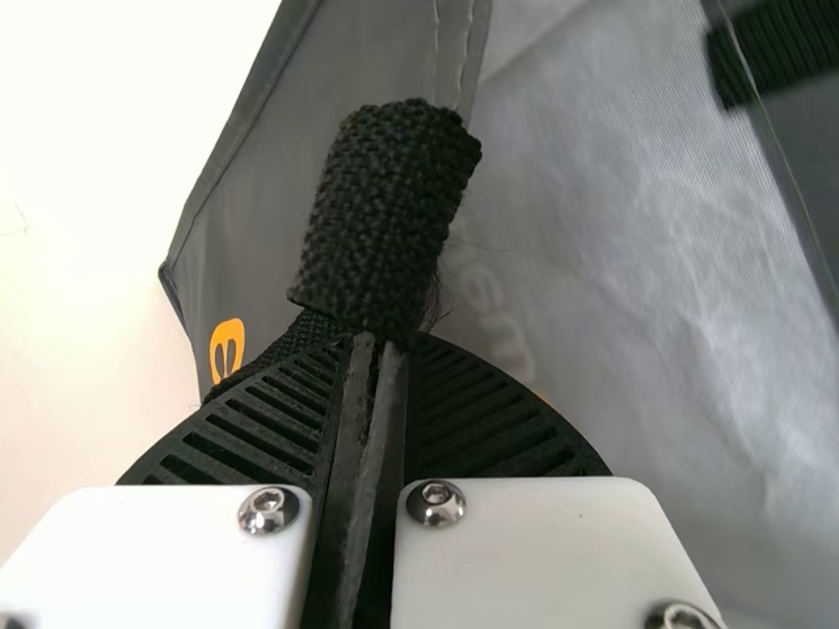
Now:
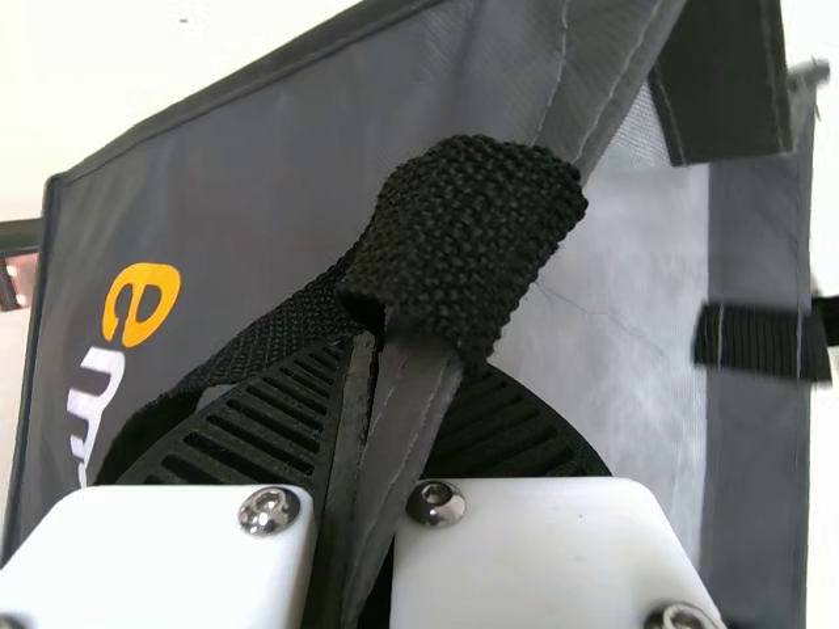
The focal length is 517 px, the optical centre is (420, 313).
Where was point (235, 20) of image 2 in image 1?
out of view
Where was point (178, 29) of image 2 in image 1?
out of view
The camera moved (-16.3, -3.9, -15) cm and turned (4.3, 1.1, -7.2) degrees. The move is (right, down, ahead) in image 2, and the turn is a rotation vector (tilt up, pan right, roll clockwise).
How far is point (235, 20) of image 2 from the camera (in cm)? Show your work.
Match in image 1: out of view, so can't triangulate
Estimated depth ≈ 53.2 cm
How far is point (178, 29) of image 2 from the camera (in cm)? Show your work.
Match in image 1: out of view, so can't triangulate
Estimated depth ≈ 49.8 cm
